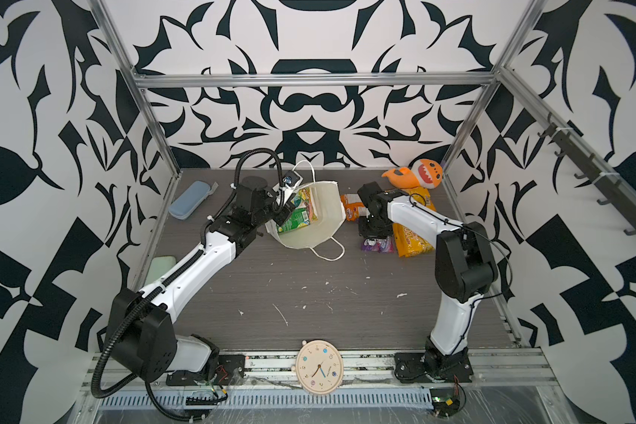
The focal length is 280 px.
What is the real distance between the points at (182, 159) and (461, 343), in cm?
116.2
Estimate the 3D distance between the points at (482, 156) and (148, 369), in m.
1.163
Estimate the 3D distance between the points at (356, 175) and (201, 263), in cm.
89.6
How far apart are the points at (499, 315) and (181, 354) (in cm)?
90.3
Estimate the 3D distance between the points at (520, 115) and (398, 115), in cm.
37.7
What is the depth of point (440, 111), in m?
1.072
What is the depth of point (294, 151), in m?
1.214
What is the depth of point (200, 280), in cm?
50.5
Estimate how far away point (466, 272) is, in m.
0.516
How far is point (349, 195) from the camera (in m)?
1.116
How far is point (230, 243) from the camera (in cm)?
55.3
